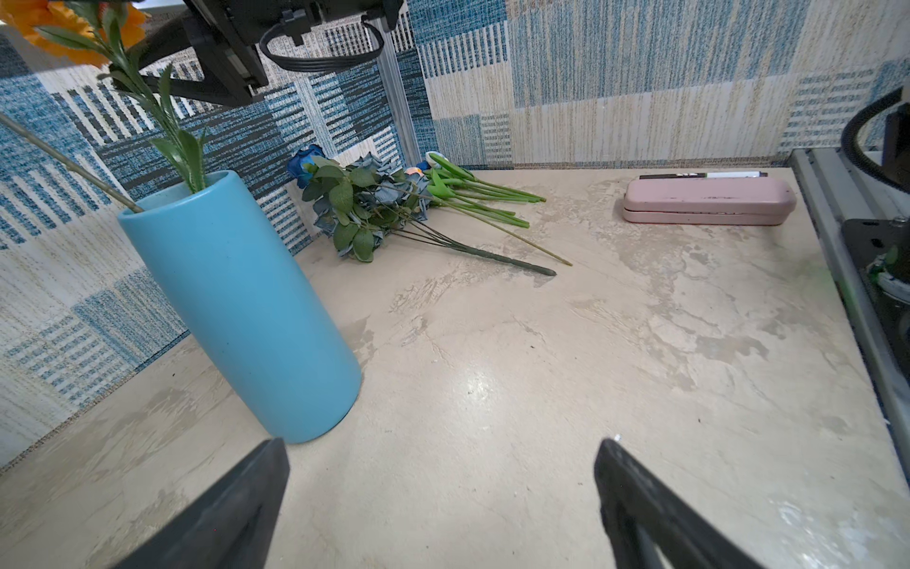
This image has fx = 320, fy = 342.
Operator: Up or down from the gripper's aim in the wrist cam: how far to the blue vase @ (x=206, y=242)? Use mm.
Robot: 15 mm up
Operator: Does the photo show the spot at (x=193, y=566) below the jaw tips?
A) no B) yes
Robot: B) yes
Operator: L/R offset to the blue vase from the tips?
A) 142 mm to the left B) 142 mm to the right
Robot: A) 142 mm to the left
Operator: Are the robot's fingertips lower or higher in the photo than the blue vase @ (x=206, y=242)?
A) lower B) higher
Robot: A) lower
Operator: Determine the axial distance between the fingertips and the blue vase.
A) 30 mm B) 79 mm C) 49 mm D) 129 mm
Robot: D) 129 mm
